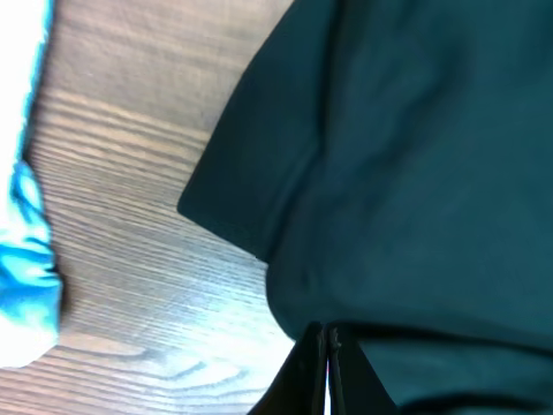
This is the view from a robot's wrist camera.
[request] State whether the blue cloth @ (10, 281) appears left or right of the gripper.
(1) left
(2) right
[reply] 1
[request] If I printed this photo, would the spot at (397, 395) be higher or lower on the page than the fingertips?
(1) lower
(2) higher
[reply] 1
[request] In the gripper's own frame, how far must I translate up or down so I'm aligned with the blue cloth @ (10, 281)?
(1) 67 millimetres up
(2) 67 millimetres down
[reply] 2
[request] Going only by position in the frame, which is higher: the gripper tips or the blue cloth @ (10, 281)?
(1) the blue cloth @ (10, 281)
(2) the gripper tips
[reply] 1
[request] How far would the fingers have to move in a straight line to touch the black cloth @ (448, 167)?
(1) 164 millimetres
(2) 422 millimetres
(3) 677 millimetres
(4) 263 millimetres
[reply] 1
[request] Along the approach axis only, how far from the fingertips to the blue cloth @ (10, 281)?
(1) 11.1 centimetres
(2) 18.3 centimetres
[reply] 1
